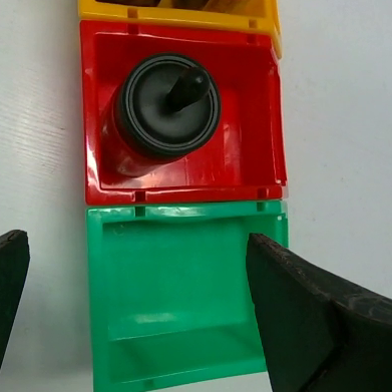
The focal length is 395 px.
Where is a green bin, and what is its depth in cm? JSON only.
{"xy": [179, 292], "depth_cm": 34.1}
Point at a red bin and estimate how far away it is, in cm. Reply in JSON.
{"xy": [253, 152], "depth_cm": 34.6}
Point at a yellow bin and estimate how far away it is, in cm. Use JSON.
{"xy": [179, 19], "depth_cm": 26.5}
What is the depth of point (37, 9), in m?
0.319
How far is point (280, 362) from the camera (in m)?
0.109
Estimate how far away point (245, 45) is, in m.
0.284
